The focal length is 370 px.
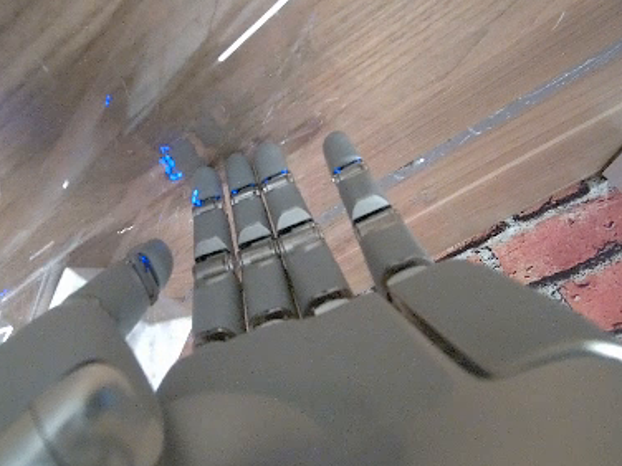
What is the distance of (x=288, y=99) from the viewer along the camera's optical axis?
0.488ft

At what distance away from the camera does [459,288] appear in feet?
0.246

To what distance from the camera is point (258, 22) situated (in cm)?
11.7

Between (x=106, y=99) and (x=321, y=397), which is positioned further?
(x=106, y=99)

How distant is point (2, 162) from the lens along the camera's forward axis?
10.3cm

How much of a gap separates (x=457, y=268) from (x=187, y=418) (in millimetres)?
55

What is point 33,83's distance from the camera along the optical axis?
0.092 metres

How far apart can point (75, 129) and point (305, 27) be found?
0.085 metres

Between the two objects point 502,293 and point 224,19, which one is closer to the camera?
point 502,293

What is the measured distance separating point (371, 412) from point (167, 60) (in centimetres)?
10.6

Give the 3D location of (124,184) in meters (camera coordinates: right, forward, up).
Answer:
(-0.076, 0.137, 0.018)

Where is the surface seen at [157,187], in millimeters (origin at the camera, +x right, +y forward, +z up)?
(-66, 147, 18)

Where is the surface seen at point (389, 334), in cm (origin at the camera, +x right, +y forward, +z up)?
(1.2, 6.7, -1.6)

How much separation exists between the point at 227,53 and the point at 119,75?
0.036m

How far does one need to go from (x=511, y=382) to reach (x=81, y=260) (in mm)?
165

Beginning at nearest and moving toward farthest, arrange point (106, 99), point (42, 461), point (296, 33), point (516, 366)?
point (42, 461)
point (516, 366)
point (106, 99)
point (296, 33)

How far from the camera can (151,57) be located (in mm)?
106

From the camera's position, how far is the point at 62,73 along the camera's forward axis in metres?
0.095

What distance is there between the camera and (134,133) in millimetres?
122

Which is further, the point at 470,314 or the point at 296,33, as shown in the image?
the point at 296,33

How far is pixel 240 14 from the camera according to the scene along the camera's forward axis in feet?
0.367

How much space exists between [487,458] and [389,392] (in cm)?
1.3

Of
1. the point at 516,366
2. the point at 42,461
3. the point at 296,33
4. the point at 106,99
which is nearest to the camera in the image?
the point at 42,461
